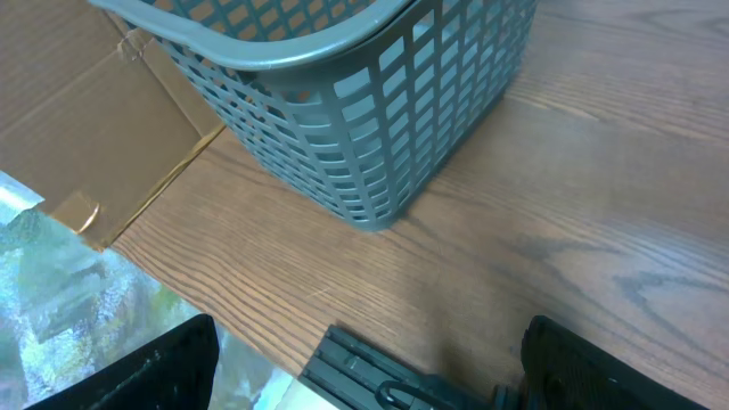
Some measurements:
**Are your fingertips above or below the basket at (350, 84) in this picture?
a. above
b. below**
b.

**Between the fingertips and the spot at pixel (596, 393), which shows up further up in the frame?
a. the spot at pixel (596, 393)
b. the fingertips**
b.

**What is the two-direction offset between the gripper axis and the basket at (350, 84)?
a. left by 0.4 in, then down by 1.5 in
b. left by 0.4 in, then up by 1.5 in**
b.

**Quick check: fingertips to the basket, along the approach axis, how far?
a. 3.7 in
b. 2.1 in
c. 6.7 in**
c.

